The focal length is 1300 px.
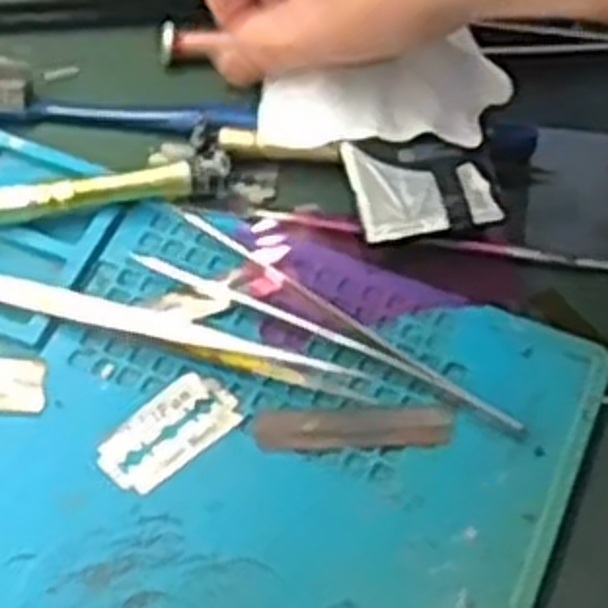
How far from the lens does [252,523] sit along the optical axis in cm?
35.4

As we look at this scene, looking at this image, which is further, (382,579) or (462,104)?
(462,104)

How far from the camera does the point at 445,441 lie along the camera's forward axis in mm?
370

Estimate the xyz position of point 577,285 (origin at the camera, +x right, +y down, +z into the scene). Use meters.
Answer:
(0.085, -0.005, 0.406)

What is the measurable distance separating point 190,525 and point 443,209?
0.412 feet

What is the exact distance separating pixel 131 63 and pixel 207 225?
0.08 m

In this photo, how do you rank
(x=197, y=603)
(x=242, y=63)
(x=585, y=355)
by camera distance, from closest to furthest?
(x=197, y=603), (x=585, y=355), (x=242, y=63)

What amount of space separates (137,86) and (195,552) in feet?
0.57

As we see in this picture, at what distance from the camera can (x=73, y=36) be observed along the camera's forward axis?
0.45 metres

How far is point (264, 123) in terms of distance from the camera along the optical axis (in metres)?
0.42

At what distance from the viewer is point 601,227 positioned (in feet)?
1.38

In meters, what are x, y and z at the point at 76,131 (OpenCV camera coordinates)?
(-0.075, -0.056, 0.430)

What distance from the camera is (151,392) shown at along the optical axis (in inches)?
14.84

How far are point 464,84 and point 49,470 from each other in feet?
0.59

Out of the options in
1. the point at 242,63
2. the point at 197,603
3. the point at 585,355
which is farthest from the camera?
the point at 242,63

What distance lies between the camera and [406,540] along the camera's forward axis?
13.89 inches

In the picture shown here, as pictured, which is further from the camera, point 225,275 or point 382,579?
point 225,275

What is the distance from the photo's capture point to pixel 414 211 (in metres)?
0.40

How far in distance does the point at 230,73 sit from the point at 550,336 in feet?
0.46

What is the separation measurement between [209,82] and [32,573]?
0.19 m

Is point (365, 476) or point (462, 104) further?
point (462, 104)

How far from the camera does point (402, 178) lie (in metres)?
0.41

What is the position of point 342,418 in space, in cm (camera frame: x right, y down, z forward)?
(1.1, 3.3, 37.3)
